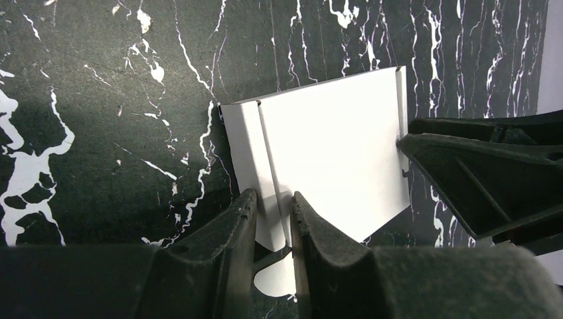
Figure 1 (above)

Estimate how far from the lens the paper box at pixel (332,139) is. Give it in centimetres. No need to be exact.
It's about 16 centimetres away.
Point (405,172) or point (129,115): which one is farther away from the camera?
It would be point (405,172).
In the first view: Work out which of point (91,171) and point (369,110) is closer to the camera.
That would be point (91,171).
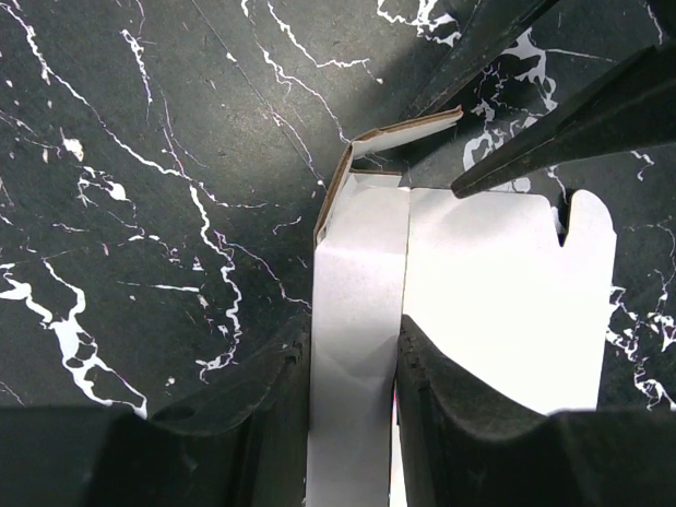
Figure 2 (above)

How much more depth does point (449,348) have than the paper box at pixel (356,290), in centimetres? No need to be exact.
It's 9 centimetres deeper.
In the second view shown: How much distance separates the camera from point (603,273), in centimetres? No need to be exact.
It's about 21 centimetres away.
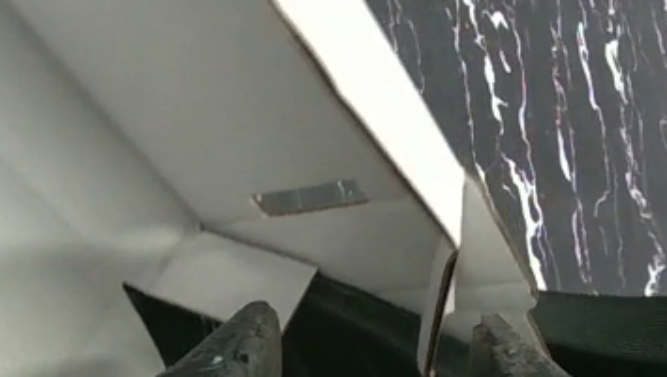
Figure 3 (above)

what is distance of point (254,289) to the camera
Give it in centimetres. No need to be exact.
Roughly 18 centimetres.
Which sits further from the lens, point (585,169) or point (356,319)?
Point (585,169) is further away.
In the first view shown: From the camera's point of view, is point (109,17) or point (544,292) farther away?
Point (109,17) is the more distant one.
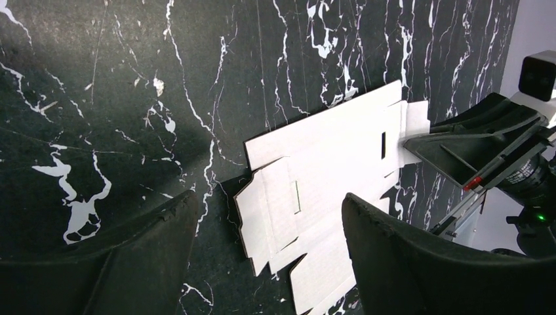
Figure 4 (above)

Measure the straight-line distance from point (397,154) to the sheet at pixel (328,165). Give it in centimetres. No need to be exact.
About 11 centimetres, straight-line.
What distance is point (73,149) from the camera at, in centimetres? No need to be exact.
The depth is 13 centimetres.
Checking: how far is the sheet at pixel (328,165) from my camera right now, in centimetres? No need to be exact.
The depth is 25 centimetres.
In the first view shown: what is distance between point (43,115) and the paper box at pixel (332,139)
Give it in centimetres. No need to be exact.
That's roughly 13 centimetres.
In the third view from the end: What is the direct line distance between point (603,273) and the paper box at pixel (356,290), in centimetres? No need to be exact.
Roughly 15 centimetres in a straight line.
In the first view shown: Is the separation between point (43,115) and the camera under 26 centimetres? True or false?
True.
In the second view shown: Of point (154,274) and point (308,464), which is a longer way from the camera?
Point (154,274) sits farther back.
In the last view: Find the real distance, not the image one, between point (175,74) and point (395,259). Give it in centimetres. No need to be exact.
Around 14 centimetres, point to point.
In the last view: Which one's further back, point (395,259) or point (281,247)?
Looks like point (281,247).
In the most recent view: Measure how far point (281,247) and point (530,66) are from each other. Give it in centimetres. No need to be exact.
Somewhere around 32 centimetres.
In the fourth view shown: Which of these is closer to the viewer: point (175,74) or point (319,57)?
Point (175,74) is closer to the camera.
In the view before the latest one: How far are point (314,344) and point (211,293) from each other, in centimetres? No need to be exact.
roughly 3 centimetres
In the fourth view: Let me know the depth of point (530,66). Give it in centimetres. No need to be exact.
About 30 centimetres from the camera.
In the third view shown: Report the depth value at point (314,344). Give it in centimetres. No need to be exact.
The depth is 19 centimetres.
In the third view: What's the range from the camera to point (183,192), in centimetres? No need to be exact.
18 centimetres from the camera.
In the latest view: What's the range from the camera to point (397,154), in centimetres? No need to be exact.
About 32 centimetres from the camera.
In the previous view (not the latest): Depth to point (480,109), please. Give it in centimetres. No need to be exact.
I'd estimate 34 centimetres.
